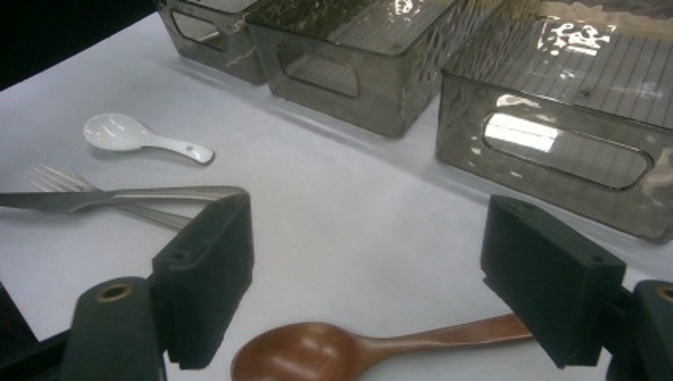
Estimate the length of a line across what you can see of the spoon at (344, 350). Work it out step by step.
True size ≈ 12.9 cm
Edge pixels: (234, 355), (482, 345)
Apparent size = √((482 − 234)² + (355 − 345)²) = 248 px
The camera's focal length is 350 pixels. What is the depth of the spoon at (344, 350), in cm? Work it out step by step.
Depth = focal length × true size / apparent size = 350 × 12.9 / 248 = 18.2 cm
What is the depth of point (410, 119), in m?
0.285
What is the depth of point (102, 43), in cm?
47.8
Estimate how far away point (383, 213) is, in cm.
24.3
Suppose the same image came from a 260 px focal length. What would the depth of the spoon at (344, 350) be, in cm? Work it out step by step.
Depth = focal length × true size / apparent size = 260 × 12.9 / 248 = 13.5 cm
